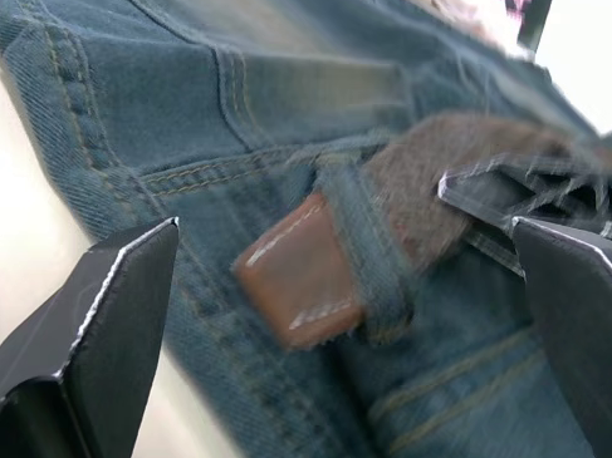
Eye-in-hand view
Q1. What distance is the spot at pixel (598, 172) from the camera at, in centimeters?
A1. 13 cm or so.

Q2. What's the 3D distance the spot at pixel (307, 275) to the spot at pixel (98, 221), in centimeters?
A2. It comes to 6 cm.

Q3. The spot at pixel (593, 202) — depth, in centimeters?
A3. 13 cm, roughly.

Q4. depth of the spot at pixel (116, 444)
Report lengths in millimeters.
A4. Estimated at 72 mm.

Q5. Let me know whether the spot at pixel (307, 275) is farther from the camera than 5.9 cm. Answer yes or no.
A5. Yes.

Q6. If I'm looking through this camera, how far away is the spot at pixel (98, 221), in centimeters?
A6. The spot at pixel (98, 221) sits about 13 cm away.

